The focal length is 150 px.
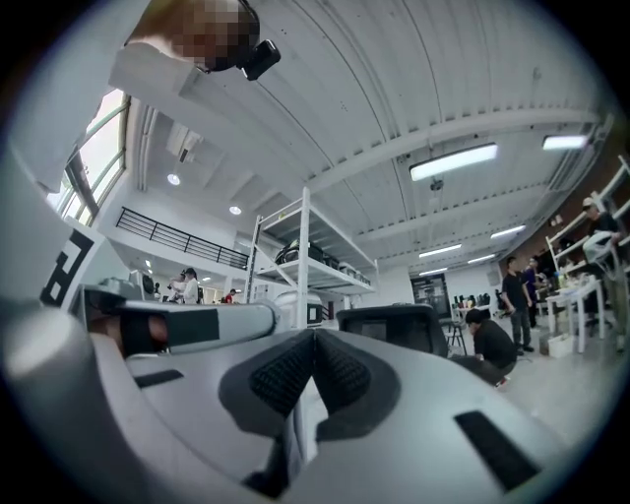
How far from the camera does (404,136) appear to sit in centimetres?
128.4

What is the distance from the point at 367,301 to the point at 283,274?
17.473ft

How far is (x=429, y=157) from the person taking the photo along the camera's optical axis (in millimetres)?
1491

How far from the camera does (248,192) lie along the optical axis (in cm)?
387.8

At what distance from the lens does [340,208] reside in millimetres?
2611

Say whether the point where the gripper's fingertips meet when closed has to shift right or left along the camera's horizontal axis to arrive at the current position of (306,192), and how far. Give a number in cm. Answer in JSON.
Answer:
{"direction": "left", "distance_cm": 5.8}

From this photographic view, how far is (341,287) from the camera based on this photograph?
1748 millimetres

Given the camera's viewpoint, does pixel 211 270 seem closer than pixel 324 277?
No

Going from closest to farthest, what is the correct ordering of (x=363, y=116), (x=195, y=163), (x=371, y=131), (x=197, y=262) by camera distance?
1. (x=363, y=116)
2. (x=371, y=131)
3. (x=195, y=163)
4. (x=197, y=262)

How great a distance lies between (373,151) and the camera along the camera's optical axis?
1.498 meters

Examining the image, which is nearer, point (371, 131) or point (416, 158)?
point (371, 131)

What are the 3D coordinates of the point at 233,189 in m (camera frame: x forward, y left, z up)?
(4.135, 2.566, 1.947)

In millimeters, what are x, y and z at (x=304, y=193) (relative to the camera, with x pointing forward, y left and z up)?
(1039, 79, 423)

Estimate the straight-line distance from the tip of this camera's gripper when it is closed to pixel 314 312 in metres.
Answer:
0.983

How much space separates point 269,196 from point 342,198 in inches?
98.36

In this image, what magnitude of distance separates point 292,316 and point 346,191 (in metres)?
2.013

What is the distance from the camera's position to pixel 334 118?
1.241m

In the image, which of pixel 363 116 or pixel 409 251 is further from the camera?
pixel 409 251

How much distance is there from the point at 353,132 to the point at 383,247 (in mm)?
3203

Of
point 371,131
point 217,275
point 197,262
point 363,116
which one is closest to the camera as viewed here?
point 363,116

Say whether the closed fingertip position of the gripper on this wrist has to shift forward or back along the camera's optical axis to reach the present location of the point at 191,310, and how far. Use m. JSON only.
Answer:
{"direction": "back", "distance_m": 0.039}

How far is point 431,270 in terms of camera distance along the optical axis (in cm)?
436.8

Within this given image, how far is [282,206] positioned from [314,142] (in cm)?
306.5

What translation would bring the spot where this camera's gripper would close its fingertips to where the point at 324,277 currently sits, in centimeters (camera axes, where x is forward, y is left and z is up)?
(110.3, -8.0, -15.9)

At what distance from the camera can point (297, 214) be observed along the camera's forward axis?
111.0 centimetres

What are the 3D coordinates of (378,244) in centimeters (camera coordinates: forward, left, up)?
(378.0, -167.8, 18.0)

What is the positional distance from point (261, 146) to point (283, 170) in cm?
41.6
